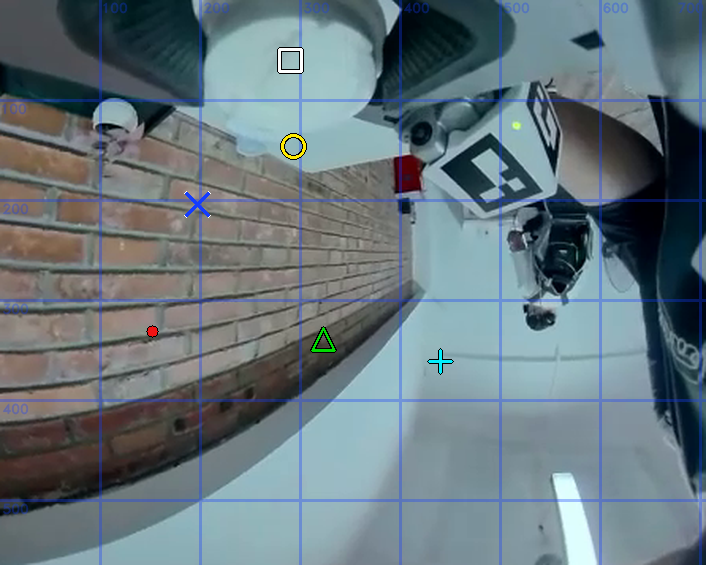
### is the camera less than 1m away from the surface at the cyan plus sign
No.

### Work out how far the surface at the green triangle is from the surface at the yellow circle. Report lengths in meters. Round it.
Around 0.66m.

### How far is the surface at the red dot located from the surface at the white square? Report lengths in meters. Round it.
Around 0.44m.

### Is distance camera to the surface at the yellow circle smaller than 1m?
Yes.

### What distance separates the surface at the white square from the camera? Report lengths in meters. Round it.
Around 0.06m.

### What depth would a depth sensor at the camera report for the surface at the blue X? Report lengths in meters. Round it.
Around 0.37m.

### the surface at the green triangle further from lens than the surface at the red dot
Yes.

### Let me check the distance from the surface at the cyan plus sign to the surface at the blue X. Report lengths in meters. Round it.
Around 2.75m.

